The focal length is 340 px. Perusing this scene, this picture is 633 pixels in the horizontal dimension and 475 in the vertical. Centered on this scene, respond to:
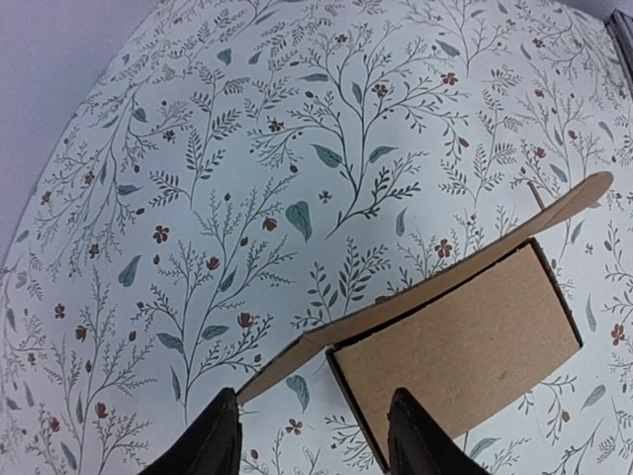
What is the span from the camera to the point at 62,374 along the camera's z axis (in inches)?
9.59

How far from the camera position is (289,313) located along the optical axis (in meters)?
0.244

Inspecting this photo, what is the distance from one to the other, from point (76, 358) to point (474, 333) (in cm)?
32.3

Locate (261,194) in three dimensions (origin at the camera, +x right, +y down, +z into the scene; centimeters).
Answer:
(-4.3, -3.2, 27.8)

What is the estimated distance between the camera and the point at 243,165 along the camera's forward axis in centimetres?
29.0

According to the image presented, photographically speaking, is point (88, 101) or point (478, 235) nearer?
point (478, 235)

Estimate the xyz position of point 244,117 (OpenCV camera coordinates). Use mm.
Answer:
(-66, -111, 309)

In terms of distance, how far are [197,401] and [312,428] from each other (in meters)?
0.090

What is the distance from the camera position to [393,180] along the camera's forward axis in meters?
0.269

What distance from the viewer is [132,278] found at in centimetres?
26.7

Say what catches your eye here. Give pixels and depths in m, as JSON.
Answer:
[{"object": "paper box", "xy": [464, 346], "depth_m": 0.127}]

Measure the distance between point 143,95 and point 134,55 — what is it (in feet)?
0.327

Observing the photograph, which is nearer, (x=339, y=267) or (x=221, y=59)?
(x=339, y=267)

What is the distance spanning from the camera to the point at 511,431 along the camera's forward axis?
19.2 cm

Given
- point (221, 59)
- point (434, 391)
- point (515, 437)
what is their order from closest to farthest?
point (434, 391), point (515, 437), point (221, 59)

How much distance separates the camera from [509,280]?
13.2 cm

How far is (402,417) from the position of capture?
0.077 m

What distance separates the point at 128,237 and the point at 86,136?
6.70 inches
